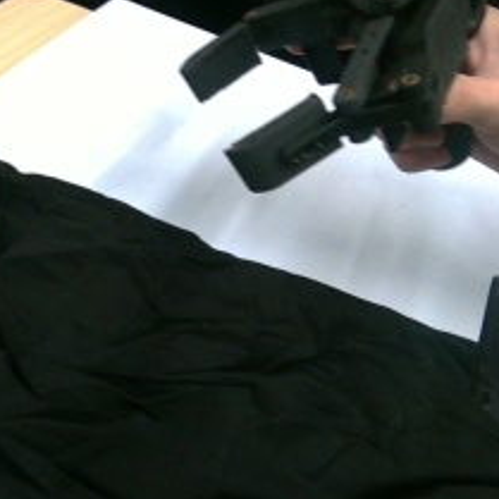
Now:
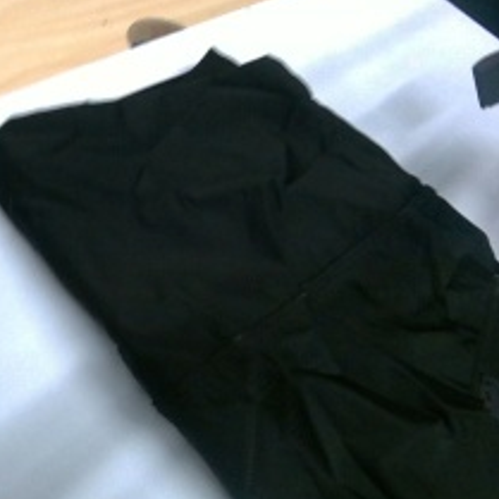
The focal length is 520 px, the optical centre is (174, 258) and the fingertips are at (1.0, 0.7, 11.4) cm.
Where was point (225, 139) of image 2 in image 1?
out of view
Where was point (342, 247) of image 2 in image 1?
[52, 293]
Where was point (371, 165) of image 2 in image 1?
[80, 211]
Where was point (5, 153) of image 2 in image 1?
out of view
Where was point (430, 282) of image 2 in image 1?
[141, 294]
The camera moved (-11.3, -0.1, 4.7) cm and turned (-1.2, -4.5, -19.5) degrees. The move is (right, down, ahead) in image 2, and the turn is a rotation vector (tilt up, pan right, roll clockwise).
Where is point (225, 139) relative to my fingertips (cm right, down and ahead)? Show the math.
In image 1: out of view, so can't triangulate
Estimated depth ≈ 23.7 cm
Right of the camera = (x - centre x) × depth / focal length = (225 - 174) × 23.7 / 520 = 2.3 cm
Down from the camera = (y - centre y) × depth / focal length = (139 - 258) × 23.7 / 520 = -5.4 cm
Offset = (right, down, depth) - fingertips = (2.3, -5.4, 23.7) - (1.0, 0.7, 11.4) = (1.3, -6.1, 12.3) cm
Is that point where the fingertips would close? no
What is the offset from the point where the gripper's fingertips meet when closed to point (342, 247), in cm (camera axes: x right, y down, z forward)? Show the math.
In image 1: (52, 293)
Lens distortion: small
With the camera's turn undone = (52, 293) rotated by (1.2, 4.5, 19.5) degrees = (91, 247)
Parallax in x = 91 - 342 = -251 px
Pixels from centre = 91 - 174 = -83 px
Depth = (focal length × move right - pixels from centre × move ahead) / parallax = (520 × (-11.3) - (-83) × 4.7) / (-251) = (-5876 - (-390.1)) / (-251) = -5485.9 / (-251) = 21.9 cm
Right of the camera = (x - centre x) × depth / focal length = (342 - 174) × 21.9 / 520 = 7.1 cm
Down from the camera = (y - centre y) × depth / focal length = (247 - 258) × 21.9 / 520 = -0.5 cm
Offset = (right, down, depth) - fingertips = (7.1, -0.5, 21.9) - (1.0, 0.7, 11.4) = (6.1, -1.2, 10.5) cm
Is that point where the fingertips would close? no
